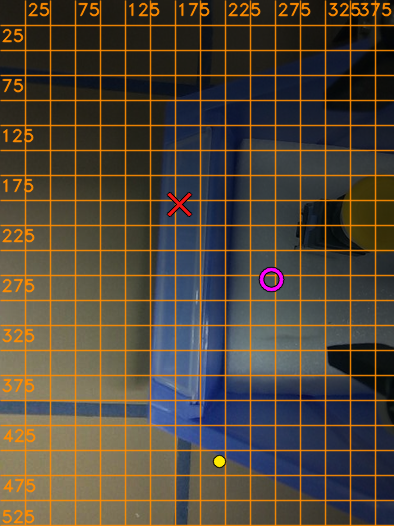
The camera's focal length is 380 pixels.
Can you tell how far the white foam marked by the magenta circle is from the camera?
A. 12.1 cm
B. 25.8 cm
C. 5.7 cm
B
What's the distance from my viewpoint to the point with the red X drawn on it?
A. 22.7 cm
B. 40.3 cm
A
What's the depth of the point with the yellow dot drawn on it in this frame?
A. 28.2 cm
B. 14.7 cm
A
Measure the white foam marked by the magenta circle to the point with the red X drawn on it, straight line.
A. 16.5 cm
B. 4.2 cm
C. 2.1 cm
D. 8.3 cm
D
